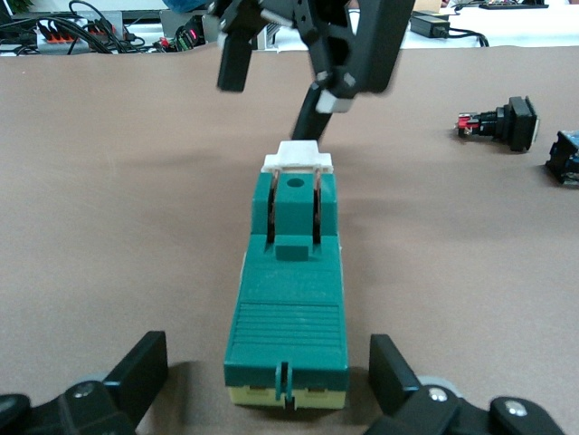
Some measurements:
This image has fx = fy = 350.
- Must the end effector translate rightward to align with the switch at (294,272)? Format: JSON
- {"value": true}
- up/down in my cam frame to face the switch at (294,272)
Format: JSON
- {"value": "up"}
